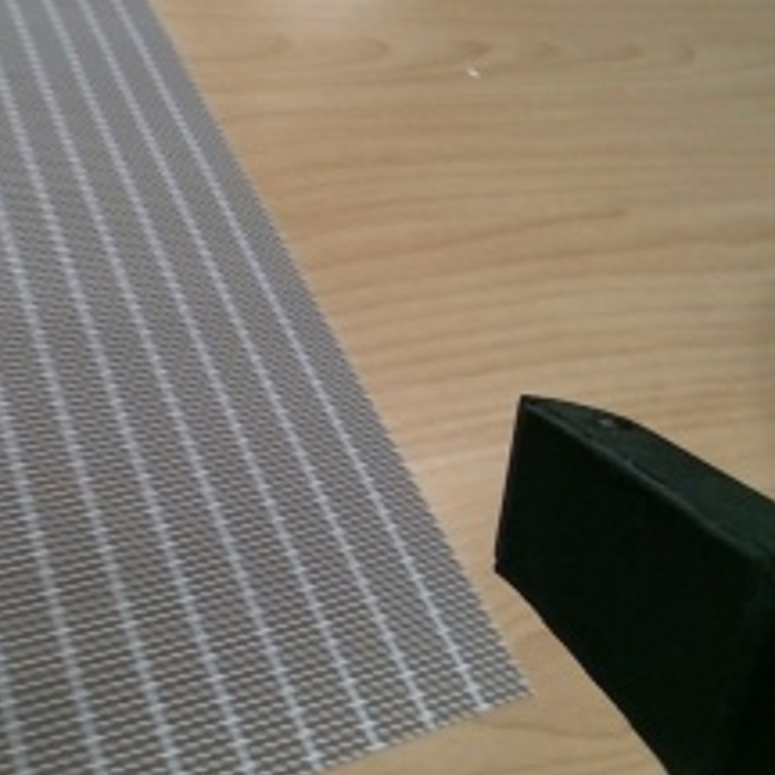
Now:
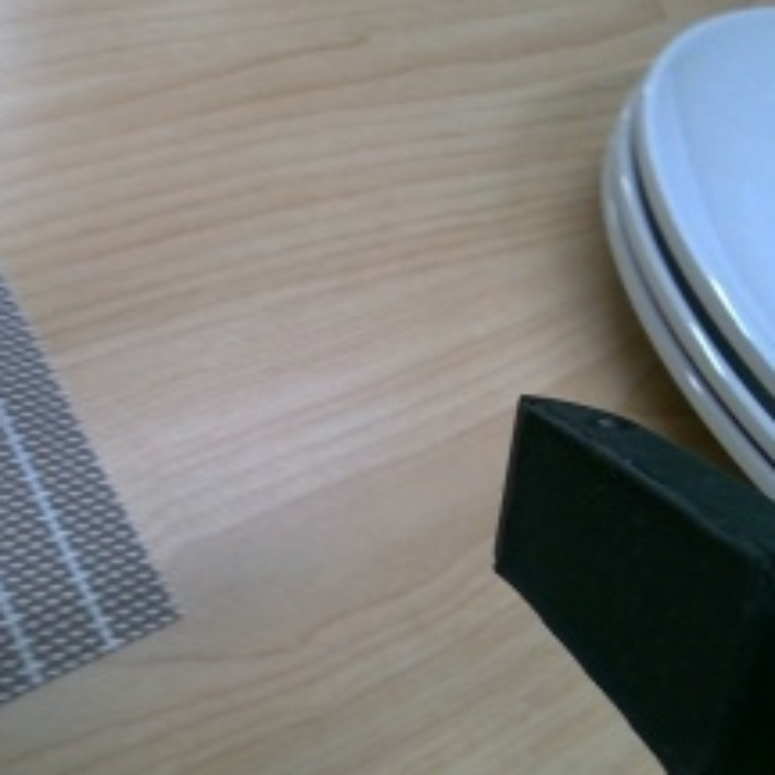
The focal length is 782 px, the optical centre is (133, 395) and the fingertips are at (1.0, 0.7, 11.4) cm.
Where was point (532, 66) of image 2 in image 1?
[769, 251]
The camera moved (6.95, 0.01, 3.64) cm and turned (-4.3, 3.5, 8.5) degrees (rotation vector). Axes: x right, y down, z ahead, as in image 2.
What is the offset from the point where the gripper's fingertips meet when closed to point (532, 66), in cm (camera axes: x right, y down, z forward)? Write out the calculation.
Same point in image 1: (769, 251)
Lens distortion: small
Without the rotation = (769, 251) rotated by (4.3, -3.5, -8.5) degrees = (674, 110)
Shift in x = 674 - 532 = 142 px
Pixels from centre = 674 - 133 = 541 px
Depth = (focal length * move right - pixels from centre * move ahead) / shift = (782 * 6.95 - 541 * 3.64) / 142 = (5434.9 - 1969.24) / 142 = 3465.66 / 142 = 24.4 cm
Right of the camera: about 12.6 cm
Down from the camera: about -10.4 cm
Offset = (right, down, depth) - fingertips = (12.6, -10.4, 24.4) - (1.0, 0.7, 11.4) = (11.6, -11.1, 13.0) cm
Is that point where the fingertips would close? no
